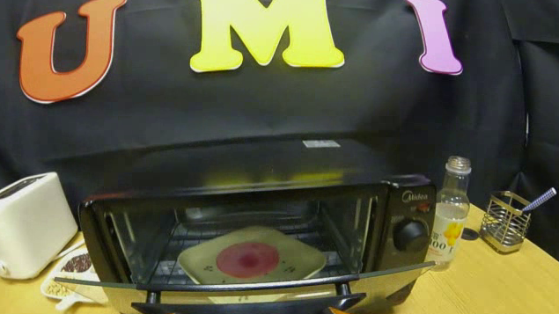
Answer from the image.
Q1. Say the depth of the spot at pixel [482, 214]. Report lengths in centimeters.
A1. 50 centimeters.

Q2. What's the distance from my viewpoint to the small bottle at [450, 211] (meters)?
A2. 0.32 meters.

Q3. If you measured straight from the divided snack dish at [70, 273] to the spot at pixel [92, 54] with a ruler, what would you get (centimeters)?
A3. 50 centimeters.

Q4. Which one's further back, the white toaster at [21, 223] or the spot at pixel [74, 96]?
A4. The spot at pixel [74, 96].

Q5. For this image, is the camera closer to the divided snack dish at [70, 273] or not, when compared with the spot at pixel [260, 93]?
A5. Yes.

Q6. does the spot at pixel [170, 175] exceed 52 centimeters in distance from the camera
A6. No.

